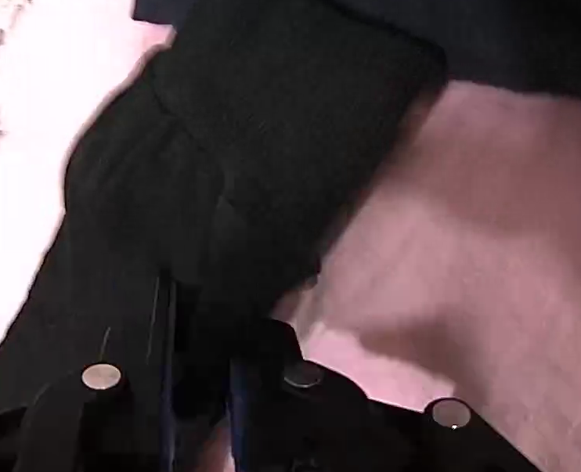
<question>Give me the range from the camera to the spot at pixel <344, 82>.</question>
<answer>11.3 centimeters or so.</answer>
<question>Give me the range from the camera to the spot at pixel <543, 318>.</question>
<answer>8.9 centimeters or so.</answer>
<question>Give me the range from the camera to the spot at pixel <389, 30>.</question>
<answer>10.7 centimeters or so.</answer>
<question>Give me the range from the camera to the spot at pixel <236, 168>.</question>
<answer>12.8 centimeters or so.</answer>
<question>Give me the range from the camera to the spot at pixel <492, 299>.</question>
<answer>9.7 centimeters or so.</answer>
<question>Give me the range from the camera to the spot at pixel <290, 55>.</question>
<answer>12.0 centimeters or so.</answer>
